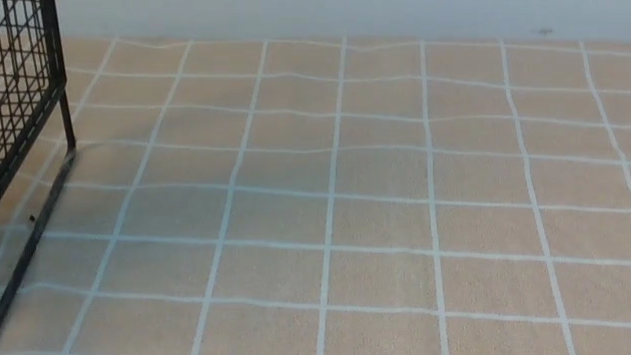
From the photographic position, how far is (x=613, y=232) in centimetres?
44.0

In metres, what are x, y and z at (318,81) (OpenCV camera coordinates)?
(0.001, -0.059, 0.560)

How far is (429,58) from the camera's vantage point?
0.59 m

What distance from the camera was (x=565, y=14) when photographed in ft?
1.96

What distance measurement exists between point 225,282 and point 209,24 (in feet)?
0.82

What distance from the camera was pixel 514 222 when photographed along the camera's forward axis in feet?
1.46

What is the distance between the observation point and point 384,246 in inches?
16.81

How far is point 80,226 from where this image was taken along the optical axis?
1.421 ft

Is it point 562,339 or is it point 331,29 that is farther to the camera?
point 331,29

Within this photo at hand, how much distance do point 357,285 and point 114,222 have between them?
0.12 meters

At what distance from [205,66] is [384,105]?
0.387 feet

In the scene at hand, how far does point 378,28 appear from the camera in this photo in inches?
23.84

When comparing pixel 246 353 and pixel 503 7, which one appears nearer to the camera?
pixel 246 353

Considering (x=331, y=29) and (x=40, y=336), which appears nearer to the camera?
(x=40, y=336)

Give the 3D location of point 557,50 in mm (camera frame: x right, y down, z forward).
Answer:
(156, -81, 599)

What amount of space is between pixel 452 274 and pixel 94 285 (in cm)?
16.0

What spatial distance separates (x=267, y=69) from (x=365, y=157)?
0.12 m

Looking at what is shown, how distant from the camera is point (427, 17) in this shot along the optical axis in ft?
1.97

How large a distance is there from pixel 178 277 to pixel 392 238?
10.3cm

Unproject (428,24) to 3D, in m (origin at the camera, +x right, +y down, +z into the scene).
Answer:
(0.073, -0.100, 0.603)

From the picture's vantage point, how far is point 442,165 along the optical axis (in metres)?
0.48
